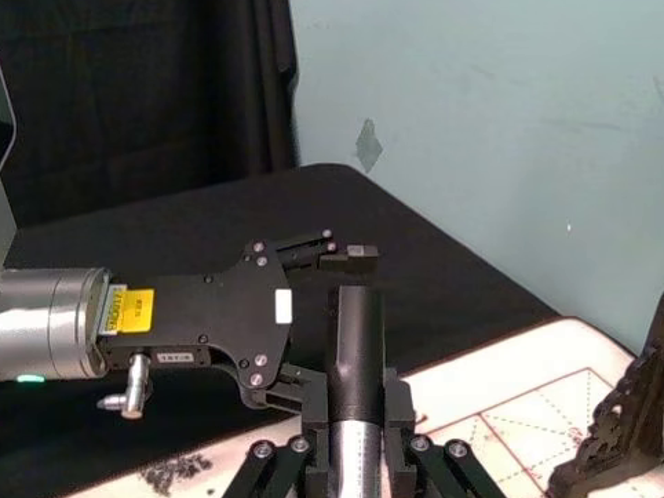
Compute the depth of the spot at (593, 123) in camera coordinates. approximately 0.400 meters
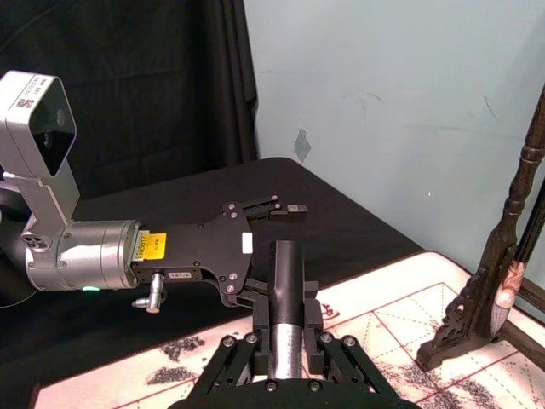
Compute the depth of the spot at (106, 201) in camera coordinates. approximately 0.638 meters
